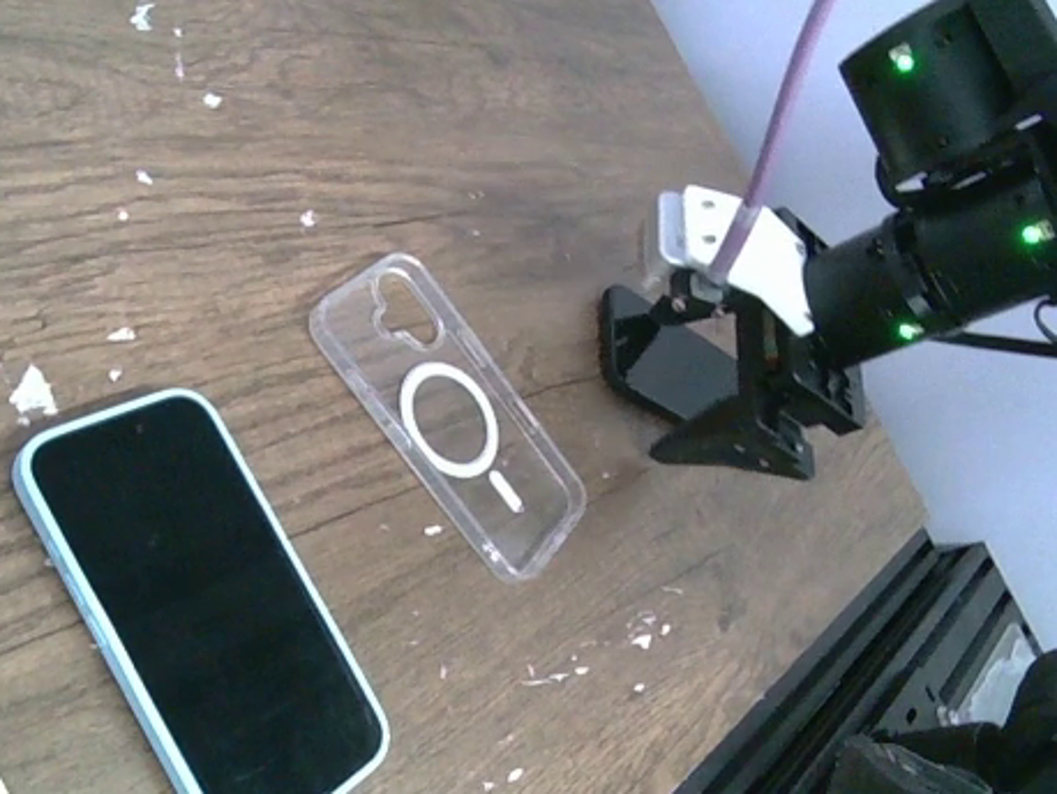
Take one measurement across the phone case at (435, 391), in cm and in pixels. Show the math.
Physical size ≈ 15.7 cm
Endpoints: (351, 279), (555, 551)
Size in pixels = √((555 − 351)² + (551 − 279)²) = 340 px
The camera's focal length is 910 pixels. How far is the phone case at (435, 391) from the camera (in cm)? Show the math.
Depth = focal length × physical size ÷ size in pixels = 910 × 15.7 ÷ 340 = 42.0 cm
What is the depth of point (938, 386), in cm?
71.0
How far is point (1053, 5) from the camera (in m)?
0.601
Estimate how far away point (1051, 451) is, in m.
0.672
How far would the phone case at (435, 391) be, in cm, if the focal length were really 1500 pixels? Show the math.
Depth = focal length × physical size ÷ size in pixels = 1500 × 15.7 ÷ 340 = 69.3 cm
